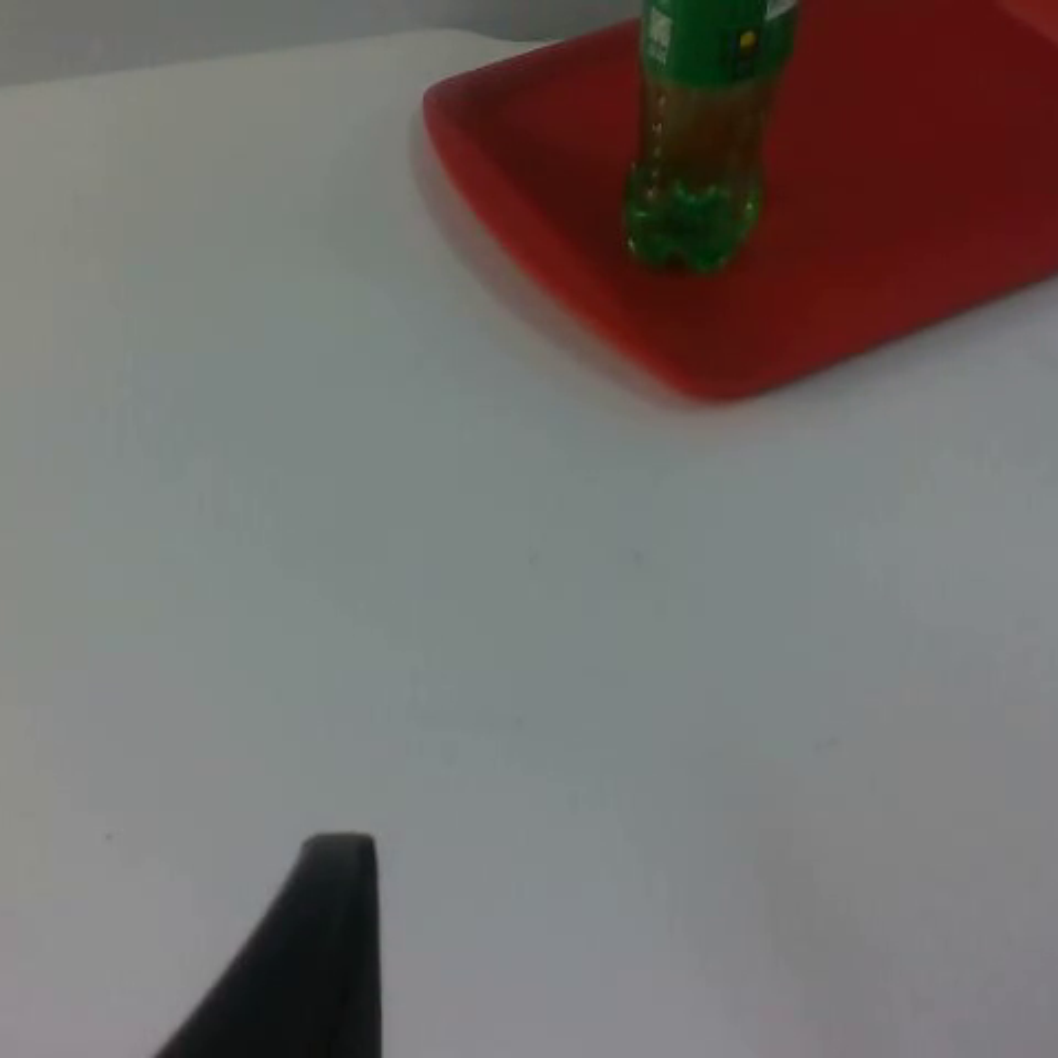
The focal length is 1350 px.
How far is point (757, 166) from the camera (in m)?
0.587
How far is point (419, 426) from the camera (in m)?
0.559
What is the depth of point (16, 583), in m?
0.512
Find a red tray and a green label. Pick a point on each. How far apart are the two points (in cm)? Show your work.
Red tray: at (942, 137), depth: about 67.1 cm
Green label: at (697, 42), depth: about 52.0 cm
Difference across the image: about 15.2 cm
Depth difference = 67.1 - 52.0 = 15.1 cm
Total distance = sqrt(difference across the image^2 + depth difference^2) = sqrt(15.2^2 + 15.1^2) = 21.4 cm
